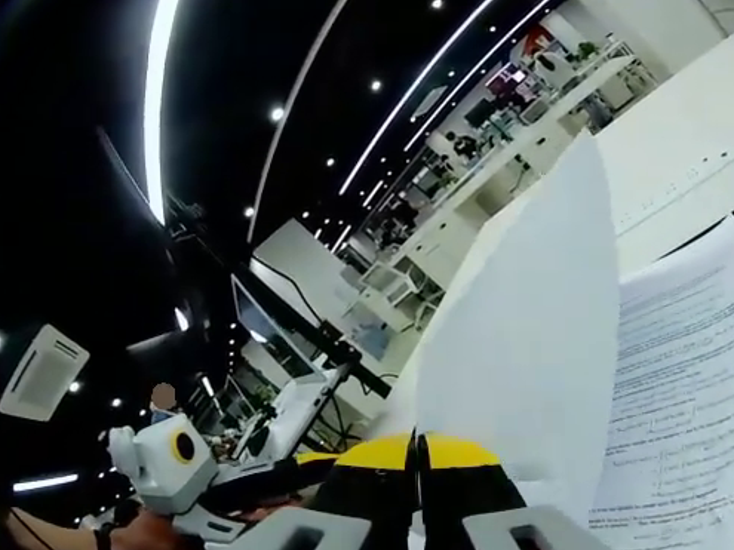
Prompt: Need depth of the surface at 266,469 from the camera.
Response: 22.8cm

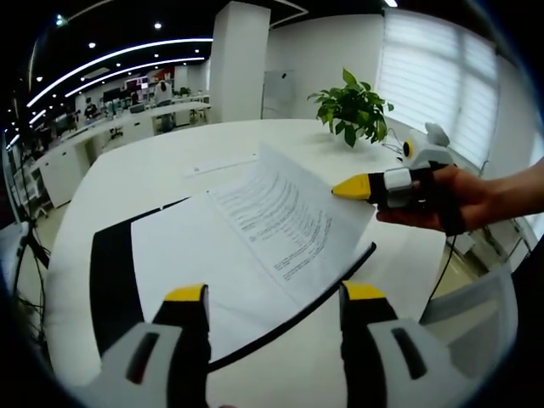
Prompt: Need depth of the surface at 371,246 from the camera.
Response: 28.9cm

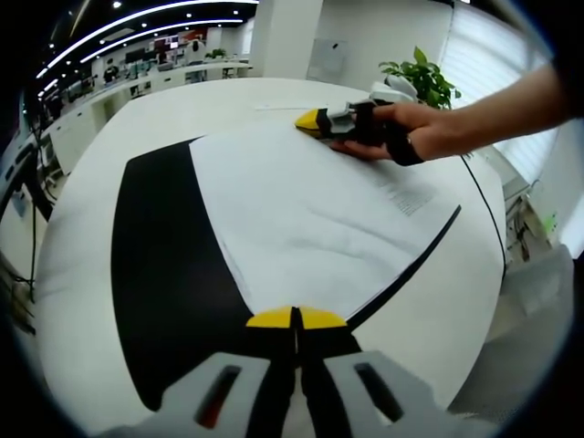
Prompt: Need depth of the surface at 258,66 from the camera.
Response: 207.3cm

